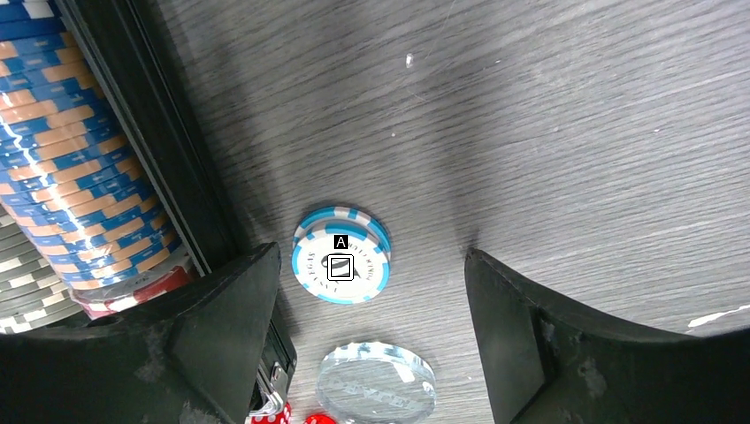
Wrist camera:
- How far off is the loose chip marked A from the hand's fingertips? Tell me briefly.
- 1.4 cm away.
